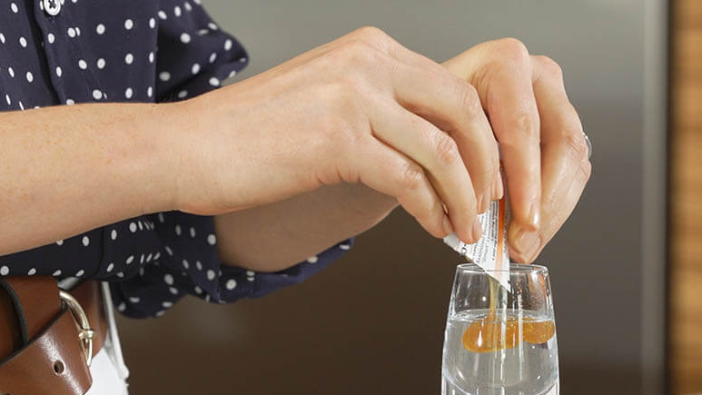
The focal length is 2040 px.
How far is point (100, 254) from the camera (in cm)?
124.3
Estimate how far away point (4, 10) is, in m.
1.225
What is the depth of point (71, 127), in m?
1.021
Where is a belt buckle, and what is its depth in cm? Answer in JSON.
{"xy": [80, 324], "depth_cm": 125.0}
